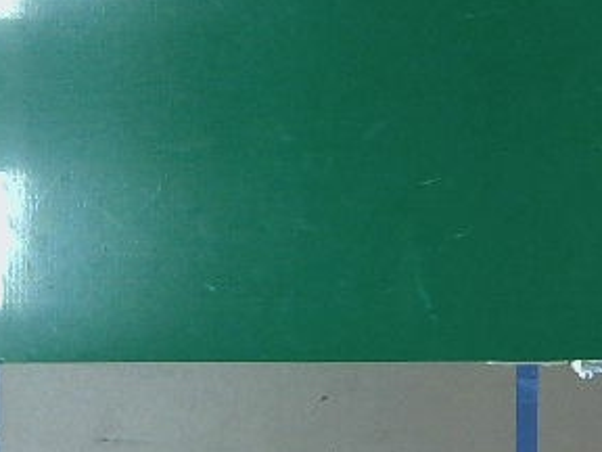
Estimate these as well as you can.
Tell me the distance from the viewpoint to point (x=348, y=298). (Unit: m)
Depth: 0.373 m.
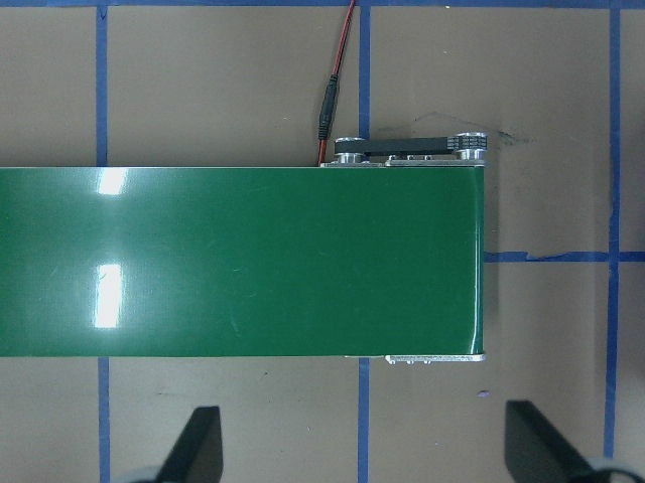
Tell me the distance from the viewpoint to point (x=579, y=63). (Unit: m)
Depth: 0.433 m.
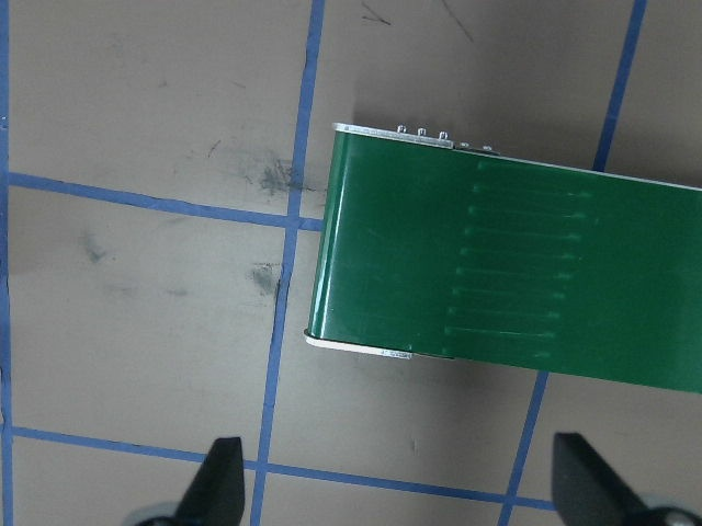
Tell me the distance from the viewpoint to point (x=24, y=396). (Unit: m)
Depth: 0.468 m.
